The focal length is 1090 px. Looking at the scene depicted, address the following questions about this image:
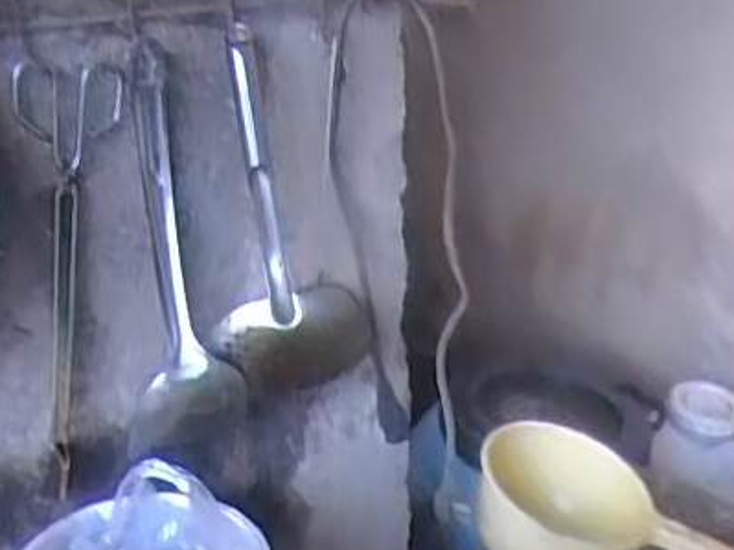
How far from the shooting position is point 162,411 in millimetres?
889

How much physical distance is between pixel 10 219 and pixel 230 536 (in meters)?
0.31

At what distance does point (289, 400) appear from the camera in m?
0.97

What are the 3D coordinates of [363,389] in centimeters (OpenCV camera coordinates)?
(-0.3, 10.6, 100.7)

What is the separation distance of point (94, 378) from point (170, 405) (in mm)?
64

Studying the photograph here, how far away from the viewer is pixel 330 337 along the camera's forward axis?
2.971ft

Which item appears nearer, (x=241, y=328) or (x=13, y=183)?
(x=13, y=183)

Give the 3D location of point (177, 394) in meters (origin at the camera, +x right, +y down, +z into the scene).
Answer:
(-0.151, 0.095, 0.867)

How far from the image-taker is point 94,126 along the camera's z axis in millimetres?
800

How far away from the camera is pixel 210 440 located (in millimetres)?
948

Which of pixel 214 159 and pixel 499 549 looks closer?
pixel 214 159

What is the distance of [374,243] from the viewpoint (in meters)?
0.99

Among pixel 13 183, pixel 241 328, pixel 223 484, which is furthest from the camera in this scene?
pixel 223 484

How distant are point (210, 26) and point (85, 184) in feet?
0.50

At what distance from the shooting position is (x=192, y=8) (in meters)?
0.82

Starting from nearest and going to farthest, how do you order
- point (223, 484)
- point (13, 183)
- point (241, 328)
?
point (13, 183) → point (241, 328) → point (223, 484)

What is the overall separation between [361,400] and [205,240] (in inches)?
9.34

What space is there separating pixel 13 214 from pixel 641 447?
102.3 centimetres

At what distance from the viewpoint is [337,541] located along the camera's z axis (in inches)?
41.50

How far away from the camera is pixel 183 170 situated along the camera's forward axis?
0.85 m

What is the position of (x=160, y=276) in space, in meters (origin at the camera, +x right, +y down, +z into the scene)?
(-0.164, 0.001, 0.862)

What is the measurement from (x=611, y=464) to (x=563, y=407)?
0.47 metres
